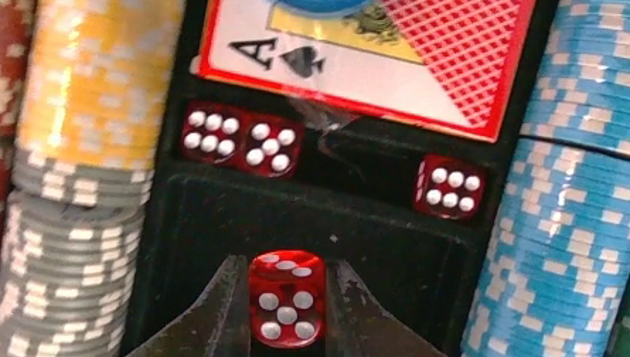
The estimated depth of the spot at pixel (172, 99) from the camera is 18.4 centimeters.
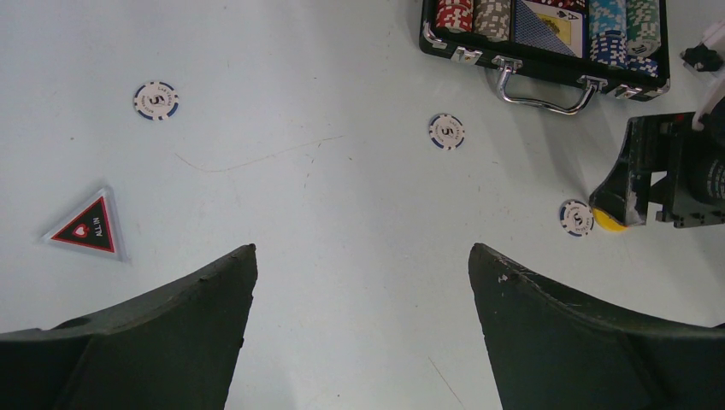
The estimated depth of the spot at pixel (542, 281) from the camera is 10.0 centimeters.
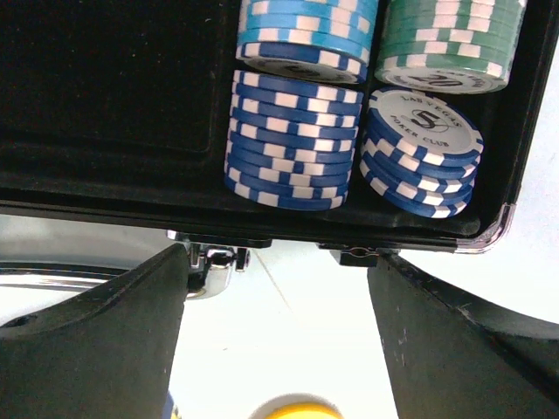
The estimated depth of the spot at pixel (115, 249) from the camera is 14.7 centimeters.
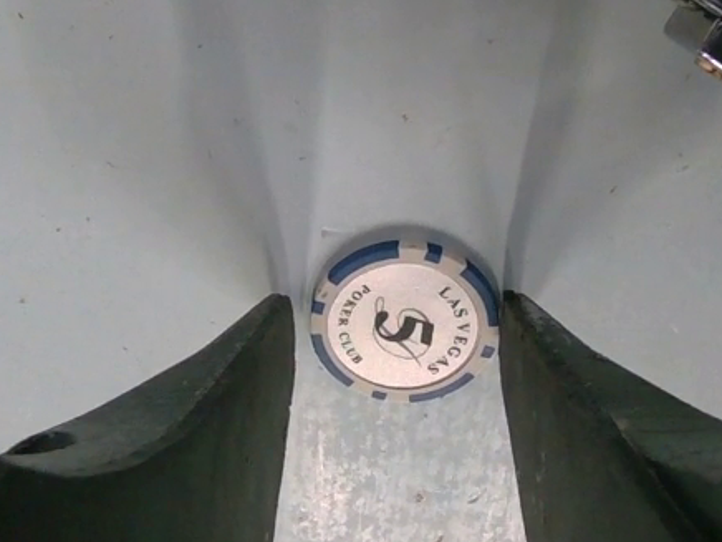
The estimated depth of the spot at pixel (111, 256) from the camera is 14.8 centimeters.
